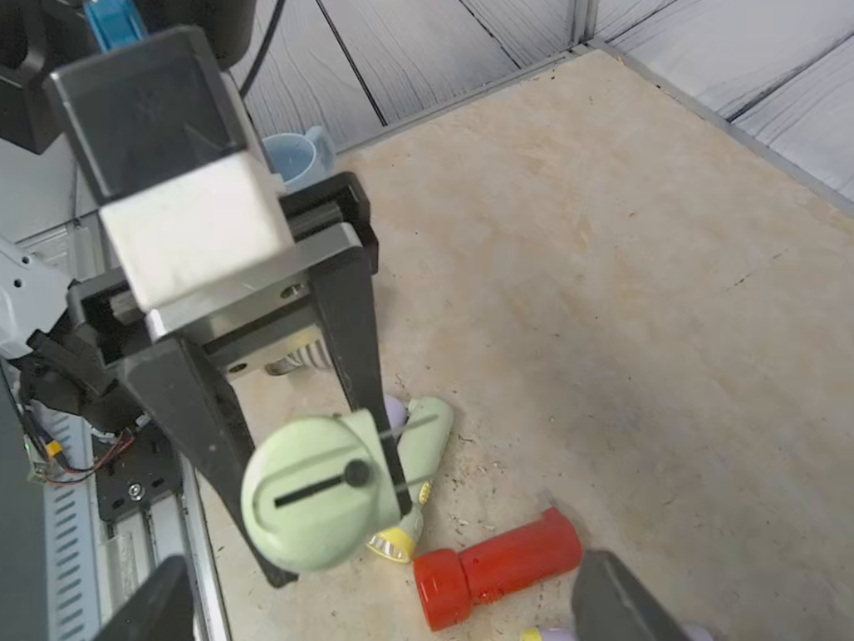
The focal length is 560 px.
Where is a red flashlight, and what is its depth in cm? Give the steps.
Pixel: (464, 579)
Edges: (420, 597), (576, 535)
Size in the image = √((576 − 420)² + (597 − 535)²) = 168 px
Real size ≈ 11.8 cm
Distance from the camera = focal length × real size / size in the image = 560 × 11.8 / 168 = 39.3 cm
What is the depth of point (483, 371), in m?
0.519
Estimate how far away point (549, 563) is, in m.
0.392
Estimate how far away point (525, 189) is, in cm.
66.0
